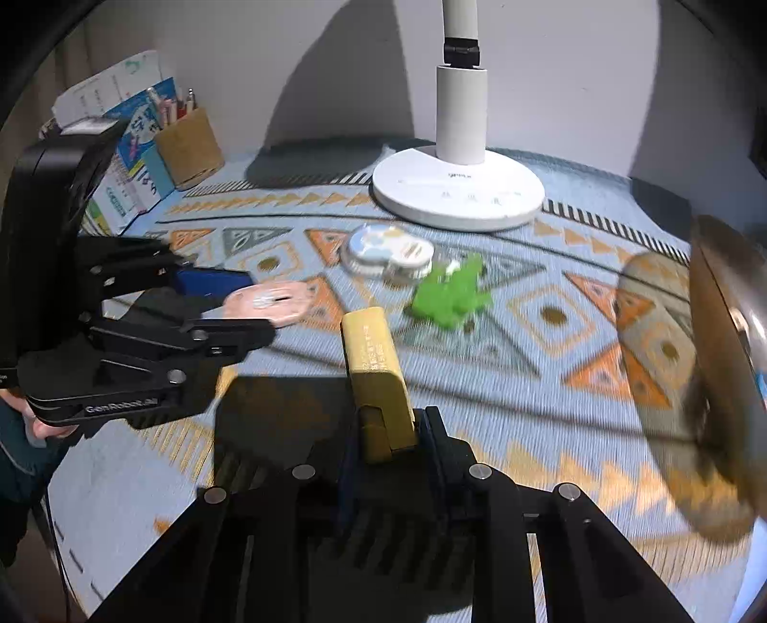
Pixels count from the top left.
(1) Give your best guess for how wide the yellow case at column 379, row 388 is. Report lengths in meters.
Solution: 0.023 meters
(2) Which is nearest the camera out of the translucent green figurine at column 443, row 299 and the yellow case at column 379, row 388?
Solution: the yellow case
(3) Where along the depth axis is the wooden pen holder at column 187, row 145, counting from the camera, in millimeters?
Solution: 298 millimeters
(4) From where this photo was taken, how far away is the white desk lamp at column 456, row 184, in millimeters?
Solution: 216 millimeters
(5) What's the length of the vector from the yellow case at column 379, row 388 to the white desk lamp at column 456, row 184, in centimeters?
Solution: 18.3 centimeters
